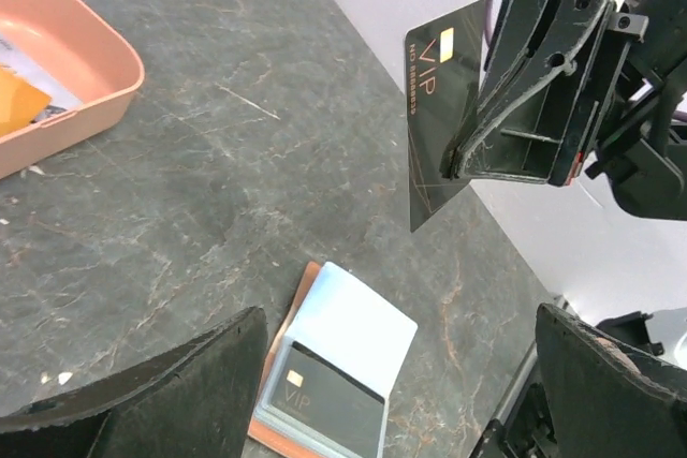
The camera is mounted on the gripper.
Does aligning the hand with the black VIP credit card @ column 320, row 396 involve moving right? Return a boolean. False
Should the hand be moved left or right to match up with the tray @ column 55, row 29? left
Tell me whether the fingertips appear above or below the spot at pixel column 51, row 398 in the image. Above
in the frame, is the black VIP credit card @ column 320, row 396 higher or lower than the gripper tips Lower
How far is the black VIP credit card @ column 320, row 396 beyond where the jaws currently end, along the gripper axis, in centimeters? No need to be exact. 4
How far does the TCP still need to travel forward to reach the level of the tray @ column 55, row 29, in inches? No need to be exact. 9
